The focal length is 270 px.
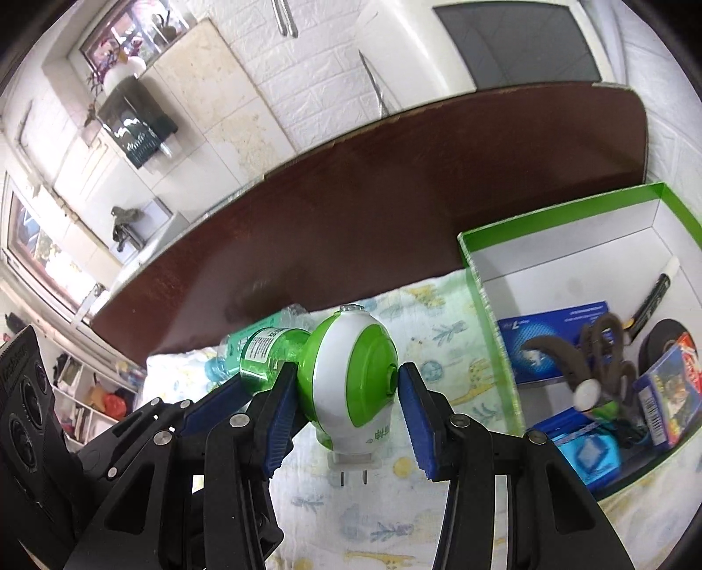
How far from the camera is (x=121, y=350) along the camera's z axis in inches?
14.93

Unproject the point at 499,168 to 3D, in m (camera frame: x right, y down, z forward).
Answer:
(0.108, -0.095, 0.156)

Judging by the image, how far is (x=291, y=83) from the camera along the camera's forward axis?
47.9 cm

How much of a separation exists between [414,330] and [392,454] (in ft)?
0.36

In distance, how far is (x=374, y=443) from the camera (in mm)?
112

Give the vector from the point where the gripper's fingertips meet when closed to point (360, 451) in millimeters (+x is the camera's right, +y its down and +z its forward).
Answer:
(4, 34, -17)

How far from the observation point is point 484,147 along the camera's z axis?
146 millimetres

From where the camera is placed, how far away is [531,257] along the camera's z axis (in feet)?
0.67

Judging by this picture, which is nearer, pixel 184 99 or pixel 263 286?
pixel 263 286

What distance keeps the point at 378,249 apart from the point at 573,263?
191 millimetres

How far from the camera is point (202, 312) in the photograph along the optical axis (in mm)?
281

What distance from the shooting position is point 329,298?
0.26 m

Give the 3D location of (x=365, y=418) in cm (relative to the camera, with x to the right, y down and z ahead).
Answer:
(0.6, 4.7, 9.9)

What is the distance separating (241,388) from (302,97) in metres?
0.66

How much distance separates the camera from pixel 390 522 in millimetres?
150

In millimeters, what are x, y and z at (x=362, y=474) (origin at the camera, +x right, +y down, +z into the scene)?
(11, 139, 183)

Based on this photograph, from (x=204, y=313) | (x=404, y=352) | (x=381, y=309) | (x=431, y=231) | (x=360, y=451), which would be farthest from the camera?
(x=204, y=313)

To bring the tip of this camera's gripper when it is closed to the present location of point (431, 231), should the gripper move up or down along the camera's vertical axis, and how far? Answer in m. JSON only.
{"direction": "up", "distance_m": 0.091}

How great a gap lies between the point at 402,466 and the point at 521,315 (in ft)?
0.51

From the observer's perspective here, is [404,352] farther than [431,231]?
Yes

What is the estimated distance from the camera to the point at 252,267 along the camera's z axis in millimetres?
231

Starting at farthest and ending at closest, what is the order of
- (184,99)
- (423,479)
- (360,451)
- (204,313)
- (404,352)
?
(184,99), (204,313), (404,352), (423,479), (360,451)

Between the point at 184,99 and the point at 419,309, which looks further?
the point at 184,99

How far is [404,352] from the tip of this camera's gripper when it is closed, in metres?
0.11

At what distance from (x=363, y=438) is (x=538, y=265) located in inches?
8.73

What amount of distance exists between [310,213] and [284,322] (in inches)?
3.98

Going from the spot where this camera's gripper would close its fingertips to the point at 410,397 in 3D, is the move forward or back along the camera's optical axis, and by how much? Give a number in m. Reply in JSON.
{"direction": "back", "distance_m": 0.036}
